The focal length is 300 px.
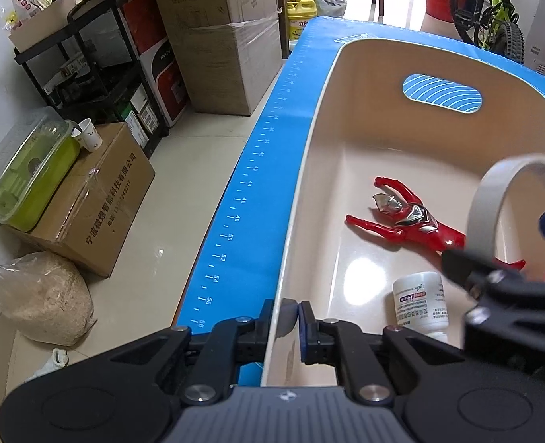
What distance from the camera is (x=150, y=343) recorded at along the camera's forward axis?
0.074m

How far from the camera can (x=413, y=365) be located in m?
0.059

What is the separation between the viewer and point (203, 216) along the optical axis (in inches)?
32.52

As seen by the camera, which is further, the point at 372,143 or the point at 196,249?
the point at 196,249

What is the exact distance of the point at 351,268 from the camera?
0.230 metres

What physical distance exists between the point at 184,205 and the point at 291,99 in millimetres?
589

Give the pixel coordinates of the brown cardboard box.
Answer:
[88, 210]

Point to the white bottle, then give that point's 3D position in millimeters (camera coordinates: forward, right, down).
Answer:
(421, 301), at (185, 104, 56)

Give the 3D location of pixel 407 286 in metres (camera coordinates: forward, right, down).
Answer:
(0.194, 0.096, 0.046)

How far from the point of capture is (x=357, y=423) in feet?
0.145

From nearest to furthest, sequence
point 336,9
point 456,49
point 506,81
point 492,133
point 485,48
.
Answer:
point 506,81
point 492,133
point 456,49
point 485,48
point 336,9

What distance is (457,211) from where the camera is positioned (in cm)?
24.3

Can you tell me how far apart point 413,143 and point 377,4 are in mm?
1898

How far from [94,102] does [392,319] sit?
898 millimetres

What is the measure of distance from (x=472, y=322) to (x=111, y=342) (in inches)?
32.52

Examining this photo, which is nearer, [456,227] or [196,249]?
[456,227]

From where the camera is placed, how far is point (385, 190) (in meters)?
0.247

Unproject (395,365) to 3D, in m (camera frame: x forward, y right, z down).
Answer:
(0.068, 0.033, 0.039)

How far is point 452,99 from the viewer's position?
0.332 metres

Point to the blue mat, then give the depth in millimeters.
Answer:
(248,199), 277 millimeters
